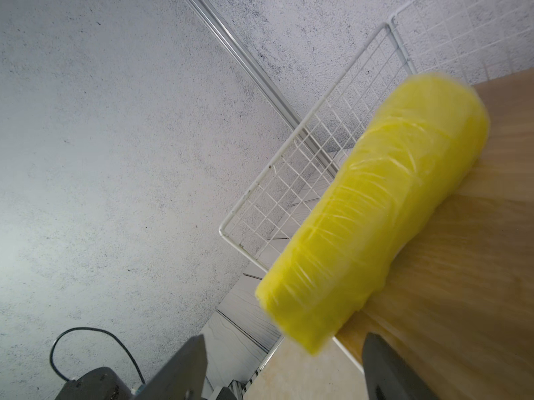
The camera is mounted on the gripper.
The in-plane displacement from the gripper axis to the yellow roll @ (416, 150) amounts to 0.058 meters right and 0.066 meters up.
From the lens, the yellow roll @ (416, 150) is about 0.102 meters away.
